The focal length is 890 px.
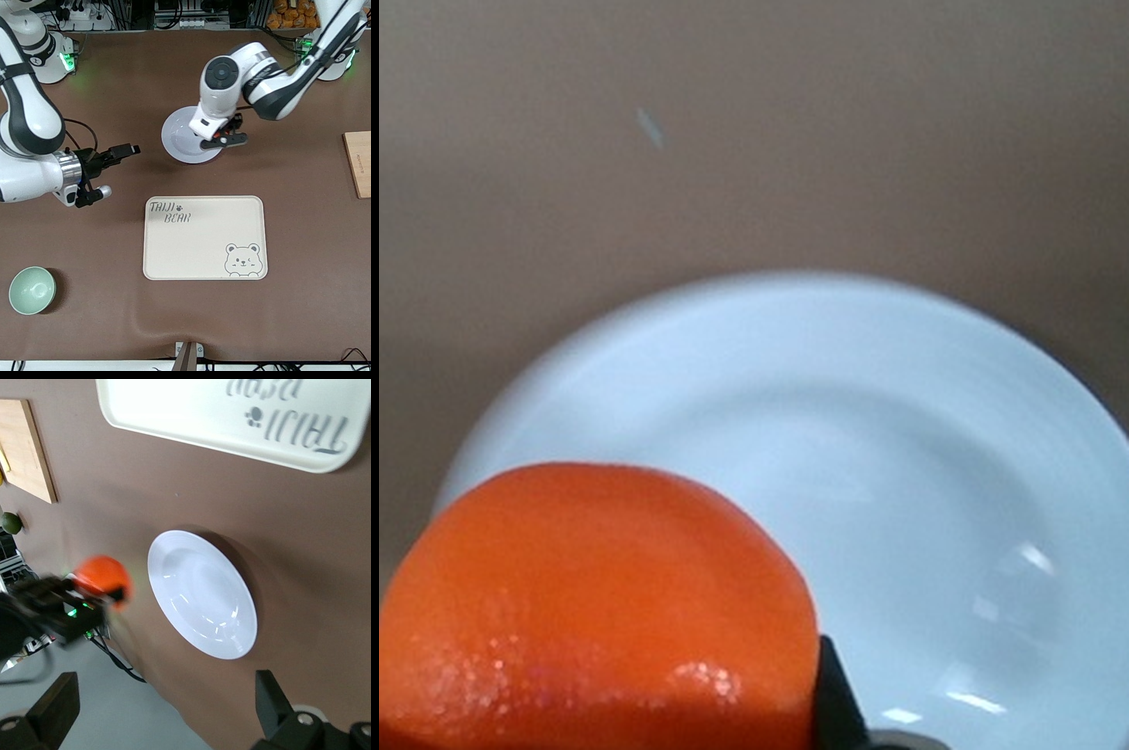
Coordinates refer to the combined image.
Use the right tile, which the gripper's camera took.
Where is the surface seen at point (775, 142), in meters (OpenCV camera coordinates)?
(0.006, -0.066, 0.253)

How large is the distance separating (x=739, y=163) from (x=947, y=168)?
0.059m

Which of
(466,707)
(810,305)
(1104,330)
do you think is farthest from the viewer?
(1104,330)

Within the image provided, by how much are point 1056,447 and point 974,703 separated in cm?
8.8

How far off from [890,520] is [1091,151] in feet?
0.398

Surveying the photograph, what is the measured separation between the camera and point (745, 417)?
267mm

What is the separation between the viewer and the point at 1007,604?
28.5 centimetres

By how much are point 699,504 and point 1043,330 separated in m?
0.166

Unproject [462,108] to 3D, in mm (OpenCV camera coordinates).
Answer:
(-83, -76, 245)

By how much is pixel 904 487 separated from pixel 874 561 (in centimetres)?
2.5

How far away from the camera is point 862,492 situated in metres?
0.277

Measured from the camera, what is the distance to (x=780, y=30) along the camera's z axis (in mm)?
244

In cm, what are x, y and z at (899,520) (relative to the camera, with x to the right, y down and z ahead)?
(4.4, 4.5, 27.9)

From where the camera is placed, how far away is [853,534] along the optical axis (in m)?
0.280

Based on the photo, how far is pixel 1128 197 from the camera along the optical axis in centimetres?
26.2

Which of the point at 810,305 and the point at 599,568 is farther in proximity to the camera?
the point at 810,305

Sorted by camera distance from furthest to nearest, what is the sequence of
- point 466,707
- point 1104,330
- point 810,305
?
point 1104,330 → point 810,305 → point 466,707

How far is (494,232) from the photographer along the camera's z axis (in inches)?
10.08

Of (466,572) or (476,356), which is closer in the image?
(466,572)

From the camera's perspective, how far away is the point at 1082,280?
26.9 cm

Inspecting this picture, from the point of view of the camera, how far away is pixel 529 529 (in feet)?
0.421

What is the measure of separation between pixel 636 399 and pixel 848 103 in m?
0.103

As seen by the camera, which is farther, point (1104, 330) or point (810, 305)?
point (1104, 330)
